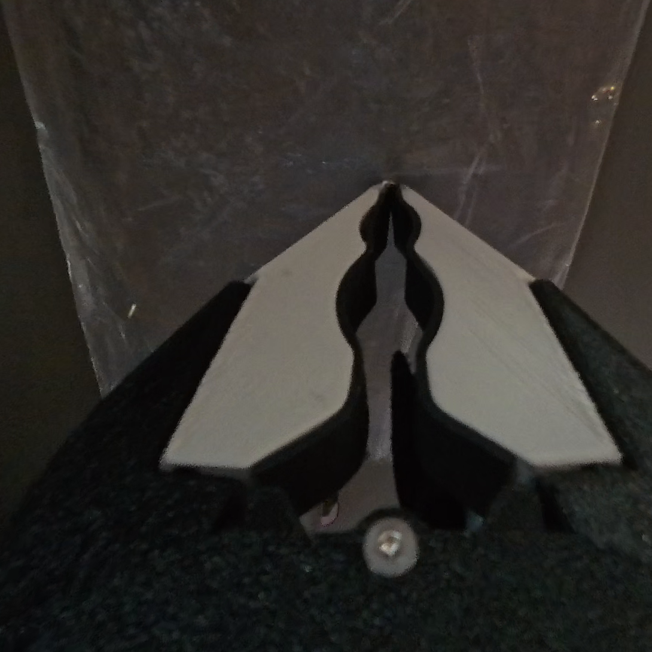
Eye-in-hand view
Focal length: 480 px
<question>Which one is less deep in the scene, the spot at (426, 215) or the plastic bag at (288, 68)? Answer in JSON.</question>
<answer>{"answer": "spot at (426, 215)"}</answer>
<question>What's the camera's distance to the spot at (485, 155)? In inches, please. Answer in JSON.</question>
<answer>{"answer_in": 5.5}</answer>
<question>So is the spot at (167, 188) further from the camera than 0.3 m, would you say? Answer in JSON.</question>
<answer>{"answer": false}</answer>
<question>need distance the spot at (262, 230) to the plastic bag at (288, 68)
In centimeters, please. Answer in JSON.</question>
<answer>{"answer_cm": 5.5}</answer>
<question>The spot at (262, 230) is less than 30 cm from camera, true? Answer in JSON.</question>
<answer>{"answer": true}</answer>
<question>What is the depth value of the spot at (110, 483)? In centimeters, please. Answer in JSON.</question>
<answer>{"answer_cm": 7.1}</answer>
